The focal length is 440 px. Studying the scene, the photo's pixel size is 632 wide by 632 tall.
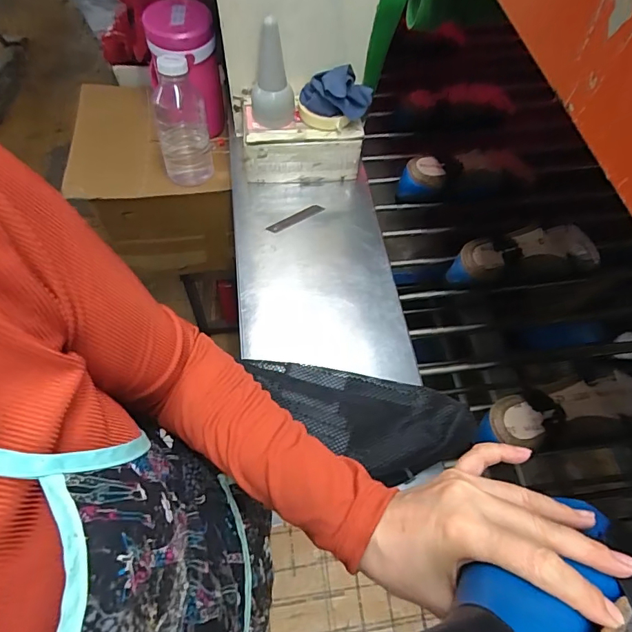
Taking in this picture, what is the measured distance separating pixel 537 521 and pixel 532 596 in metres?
0.044

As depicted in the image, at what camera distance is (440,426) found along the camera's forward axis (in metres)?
0.481

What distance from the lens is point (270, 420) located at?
1.077ft

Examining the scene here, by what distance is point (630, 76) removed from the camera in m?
0.256

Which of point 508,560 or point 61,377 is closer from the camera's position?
point 61,377

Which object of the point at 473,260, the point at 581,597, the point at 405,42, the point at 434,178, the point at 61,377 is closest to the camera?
the point at 61,377

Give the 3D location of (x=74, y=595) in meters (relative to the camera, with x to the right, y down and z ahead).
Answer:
(-0.081, 0.094, 0.150)

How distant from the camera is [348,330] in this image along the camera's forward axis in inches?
24.89

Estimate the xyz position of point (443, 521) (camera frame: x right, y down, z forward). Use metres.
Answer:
(0.070, 0.112, 0.244)

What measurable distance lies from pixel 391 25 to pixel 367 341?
1.675 feet

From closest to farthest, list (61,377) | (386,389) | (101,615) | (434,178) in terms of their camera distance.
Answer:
(101,615) < (61,377) < (386,389) < (434,178)

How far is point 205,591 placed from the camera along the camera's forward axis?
277 mm

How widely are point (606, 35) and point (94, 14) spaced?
2.500 meters

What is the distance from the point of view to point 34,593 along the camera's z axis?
0.550ft

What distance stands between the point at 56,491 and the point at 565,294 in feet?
3.134

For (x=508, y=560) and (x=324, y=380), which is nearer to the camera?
(x=508, y=560)

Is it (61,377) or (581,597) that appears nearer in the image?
(61,377)

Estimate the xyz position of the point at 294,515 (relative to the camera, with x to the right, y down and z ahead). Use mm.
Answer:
(-14, 130, 292)

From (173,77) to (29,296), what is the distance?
66.9 centimetres

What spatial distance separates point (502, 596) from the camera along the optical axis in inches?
8.59

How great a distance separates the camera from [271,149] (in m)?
0.695

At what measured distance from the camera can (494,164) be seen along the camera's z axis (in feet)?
2.541

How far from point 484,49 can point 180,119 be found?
770 millimetres
